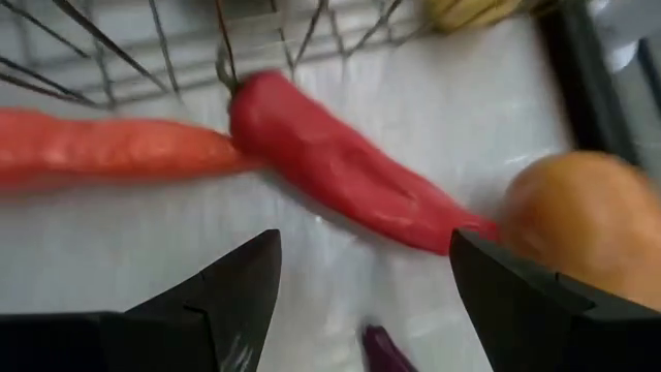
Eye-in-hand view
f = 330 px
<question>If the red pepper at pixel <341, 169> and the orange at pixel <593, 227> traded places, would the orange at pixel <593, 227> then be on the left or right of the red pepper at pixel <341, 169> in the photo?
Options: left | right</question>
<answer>left</answer>
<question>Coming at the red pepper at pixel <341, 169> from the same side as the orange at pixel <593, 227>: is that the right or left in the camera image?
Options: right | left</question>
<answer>right</answer>
